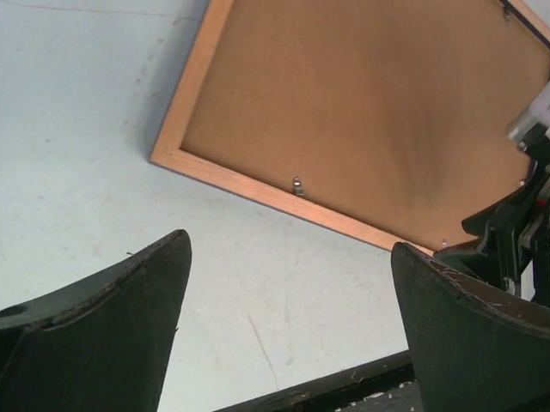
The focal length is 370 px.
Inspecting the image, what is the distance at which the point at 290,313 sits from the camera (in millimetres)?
326

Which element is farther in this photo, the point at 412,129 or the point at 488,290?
the point at 412,129

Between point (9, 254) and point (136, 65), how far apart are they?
152 mm

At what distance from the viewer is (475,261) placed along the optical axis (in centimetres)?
26.8

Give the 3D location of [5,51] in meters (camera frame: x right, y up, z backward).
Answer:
(-0.169, 0.097, -0.239)

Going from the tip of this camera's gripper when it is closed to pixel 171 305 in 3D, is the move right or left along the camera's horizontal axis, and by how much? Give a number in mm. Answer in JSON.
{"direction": "left", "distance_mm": 42}

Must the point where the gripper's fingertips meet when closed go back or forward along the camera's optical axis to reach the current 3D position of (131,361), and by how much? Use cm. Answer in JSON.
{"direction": "back", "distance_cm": 4.8}

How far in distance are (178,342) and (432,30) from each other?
1.276 ft

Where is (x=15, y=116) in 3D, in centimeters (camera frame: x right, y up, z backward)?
(-16.5, 5.7, -24.1)

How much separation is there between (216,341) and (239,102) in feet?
0.630

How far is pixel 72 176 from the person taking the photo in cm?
25.5

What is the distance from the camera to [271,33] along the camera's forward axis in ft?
1.000

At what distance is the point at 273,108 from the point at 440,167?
0.661 ft

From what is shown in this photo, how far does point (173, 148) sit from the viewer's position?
26.4 centimetres

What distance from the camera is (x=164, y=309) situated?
124 mm

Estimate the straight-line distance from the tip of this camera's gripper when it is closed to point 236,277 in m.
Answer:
0.165

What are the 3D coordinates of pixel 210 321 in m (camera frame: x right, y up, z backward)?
(-0.051, -0.092, -0.296)

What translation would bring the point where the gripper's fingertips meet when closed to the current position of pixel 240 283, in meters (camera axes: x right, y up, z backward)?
(-0.034, -0.046, -0.156)

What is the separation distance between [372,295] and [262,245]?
132 mm

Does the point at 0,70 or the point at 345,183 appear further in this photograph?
the point at 345,183

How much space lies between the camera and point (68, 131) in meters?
0.253

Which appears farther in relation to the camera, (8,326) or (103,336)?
(103,336)

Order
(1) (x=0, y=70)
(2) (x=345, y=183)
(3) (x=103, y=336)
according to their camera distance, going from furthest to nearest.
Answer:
1. (2) (x=345, y=183)
2. (1) (x=0, y=70)
3. (3) (x=103, y=336)

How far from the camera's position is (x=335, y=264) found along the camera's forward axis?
1.130 feet

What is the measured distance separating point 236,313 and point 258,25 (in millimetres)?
236

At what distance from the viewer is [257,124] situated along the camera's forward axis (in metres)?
0.301

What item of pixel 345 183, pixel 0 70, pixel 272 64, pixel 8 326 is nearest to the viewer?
pixel 8 326
